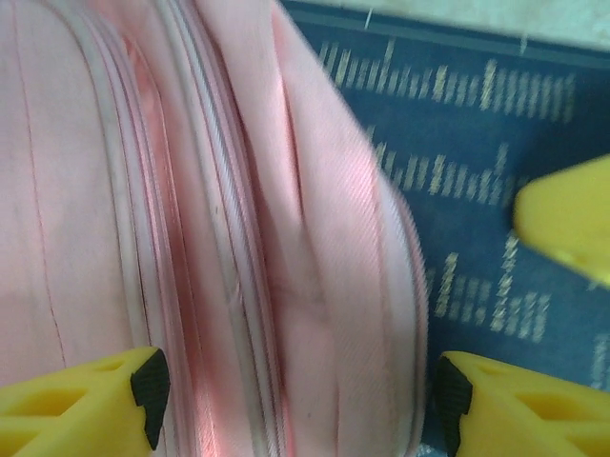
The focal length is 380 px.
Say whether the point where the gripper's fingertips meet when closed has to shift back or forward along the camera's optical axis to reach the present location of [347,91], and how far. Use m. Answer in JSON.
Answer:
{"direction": "forward", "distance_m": 0.025}

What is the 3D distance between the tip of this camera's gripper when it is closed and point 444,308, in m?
0.042

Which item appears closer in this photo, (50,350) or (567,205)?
(567,205)

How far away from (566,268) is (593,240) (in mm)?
24

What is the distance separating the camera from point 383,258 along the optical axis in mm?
91

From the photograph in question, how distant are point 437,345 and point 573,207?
4.8 cm

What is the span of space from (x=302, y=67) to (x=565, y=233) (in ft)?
0.252

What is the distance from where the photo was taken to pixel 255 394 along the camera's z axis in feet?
0.337

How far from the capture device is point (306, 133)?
0.096m

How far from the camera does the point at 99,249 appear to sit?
0.106 metres

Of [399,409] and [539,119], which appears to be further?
[539,119]

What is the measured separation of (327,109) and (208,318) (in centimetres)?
6.5

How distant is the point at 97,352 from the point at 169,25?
9.7cm

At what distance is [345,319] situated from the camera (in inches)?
3.59

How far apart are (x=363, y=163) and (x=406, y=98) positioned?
0.038 meters

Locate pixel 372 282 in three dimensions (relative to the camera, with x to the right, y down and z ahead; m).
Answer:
(0.018, 0.012, 0.090)

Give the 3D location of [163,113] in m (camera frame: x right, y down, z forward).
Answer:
(-0.040, -0.035, 0.110)

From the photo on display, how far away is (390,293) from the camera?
9.0 centimetres

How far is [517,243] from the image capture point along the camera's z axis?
4.08 inches

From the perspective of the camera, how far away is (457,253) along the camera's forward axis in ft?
0.343

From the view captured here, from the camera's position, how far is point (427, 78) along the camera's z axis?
119 millimetres

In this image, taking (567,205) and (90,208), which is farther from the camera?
(90,208)

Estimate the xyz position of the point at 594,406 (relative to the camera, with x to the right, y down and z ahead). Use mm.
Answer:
(51, 30, 65)

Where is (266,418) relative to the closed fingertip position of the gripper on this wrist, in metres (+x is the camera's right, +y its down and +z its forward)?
(-0.010, 0.018, 0.010)

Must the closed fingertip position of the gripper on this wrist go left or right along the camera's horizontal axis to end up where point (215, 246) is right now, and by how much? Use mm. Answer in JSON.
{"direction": "left", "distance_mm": 23}
